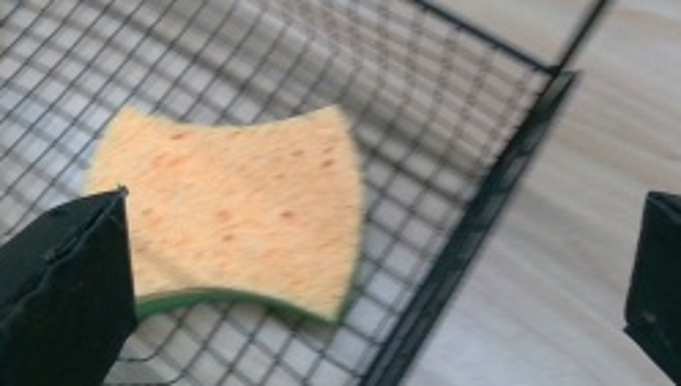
Measured from the camera, the closer of pixel (53, 97) and pixel (105, 146) is pixel (105, 146).
From the lens, pixel (203, 340) is about 8.6 inches away.
Measured from the camera, the closer of pixel (482, 102) and pixel (173, 261) is pixel (173, 261).
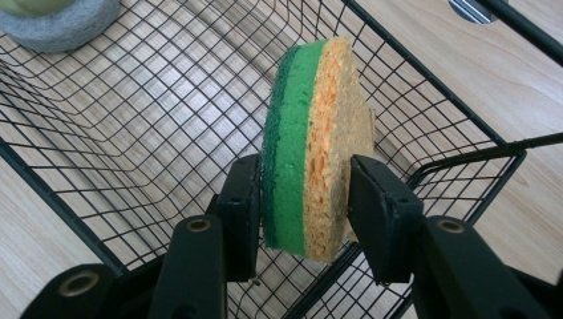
Measured from the camera, the closer of pixel (303, 303) and pixel (367, 89) is pixel (303, 303).
From the lens, pixel (517, 121) is about 8.1 inches away.
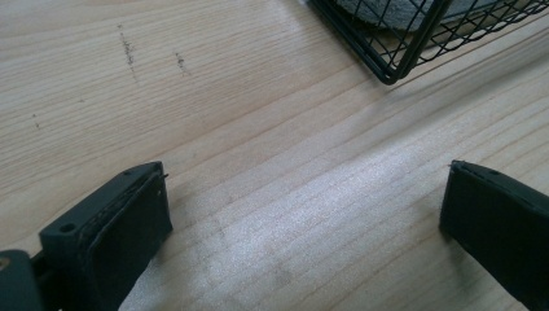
Measured from the camera, the closer of pixel (356, 104) and pixel (246, 275) is pixel (246, 275).
From the lens, pixel (219, 242) is about 3.7 inches away.
